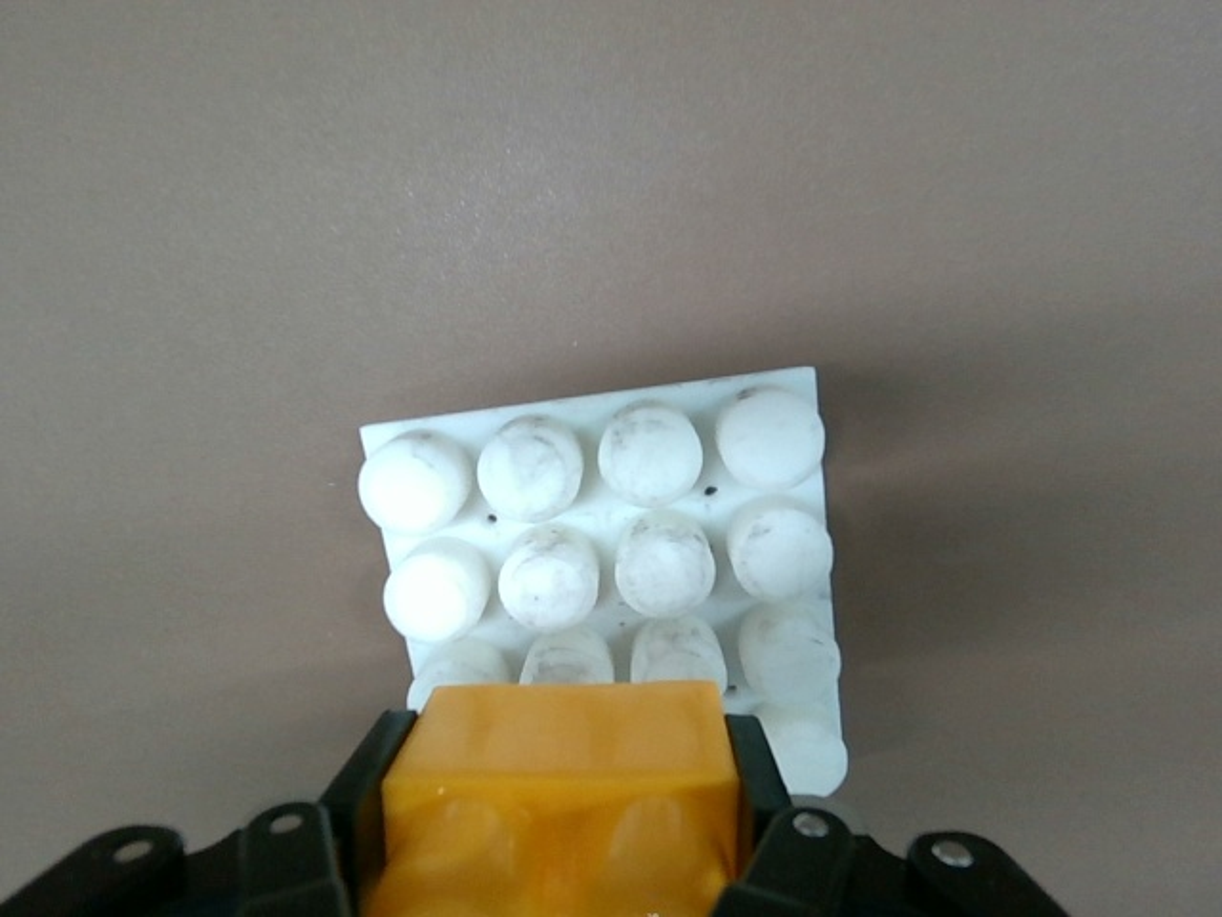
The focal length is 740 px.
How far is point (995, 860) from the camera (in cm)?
10.1
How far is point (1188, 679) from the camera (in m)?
0.230
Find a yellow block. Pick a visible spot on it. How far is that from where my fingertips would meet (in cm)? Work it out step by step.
Where the fingertips would meet: at (570, 746), depth: about 16.4 cm
Yellow block: at (541, 801), depth: about 12.1 cm
Forward = object depth - fingertip depth = 12.1 - 16.4 = -4.3 cm
Right of the fingertips: about -0.2 cm
Down from the fingertips: about -0.8 cm
Distance = sqrt(forward^2 + right^2 + down^2) = sqrt((-4.3)^2 + (-0.2)^2 + (-0.8)^2) = 4.4 cm
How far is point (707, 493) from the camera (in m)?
0.211
